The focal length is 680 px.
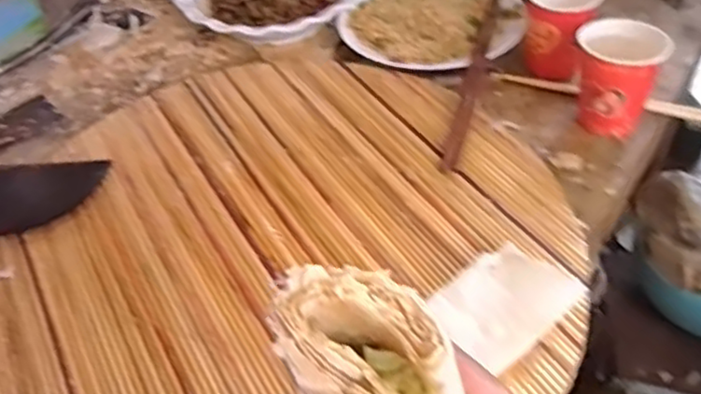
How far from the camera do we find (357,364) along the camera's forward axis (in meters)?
0.14

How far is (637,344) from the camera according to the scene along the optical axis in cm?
100.4

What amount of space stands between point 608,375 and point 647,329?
161 millimetres

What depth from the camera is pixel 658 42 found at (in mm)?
566

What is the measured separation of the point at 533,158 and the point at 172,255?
0.31 metres

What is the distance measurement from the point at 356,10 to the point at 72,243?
15.14 inches

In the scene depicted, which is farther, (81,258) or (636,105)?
(636,105)

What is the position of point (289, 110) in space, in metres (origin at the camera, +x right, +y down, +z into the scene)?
(-0.059, -0.083, 0.635)

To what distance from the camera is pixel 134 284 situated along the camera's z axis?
513mm

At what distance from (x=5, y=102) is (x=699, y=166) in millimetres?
1152

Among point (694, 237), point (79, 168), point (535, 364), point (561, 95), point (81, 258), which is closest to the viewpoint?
point (535, 364)

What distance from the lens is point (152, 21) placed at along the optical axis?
0.80 m

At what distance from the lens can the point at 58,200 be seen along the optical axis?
561 mm

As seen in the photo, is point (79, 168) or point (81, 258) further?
point (79, 168)

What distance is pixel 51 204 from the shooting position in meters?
0.56

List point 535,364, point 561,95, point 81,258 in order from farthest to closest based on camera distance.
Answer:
point 561,95 → point 81,258 → point 535,364

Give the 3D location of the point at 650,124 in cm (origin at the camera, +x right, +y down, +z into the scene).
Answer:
(26.9, -6.8, 62.0)

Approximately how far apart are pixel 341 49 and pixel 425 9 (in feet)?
0.35

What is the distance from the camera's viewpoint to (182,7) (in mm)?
724

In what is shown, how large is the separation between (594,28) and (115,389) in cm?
47.5

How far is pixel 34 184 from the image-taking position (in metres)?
0.57

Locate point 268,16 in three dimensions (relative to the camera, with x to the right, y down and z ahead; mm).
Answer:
(-92, -200, 731)
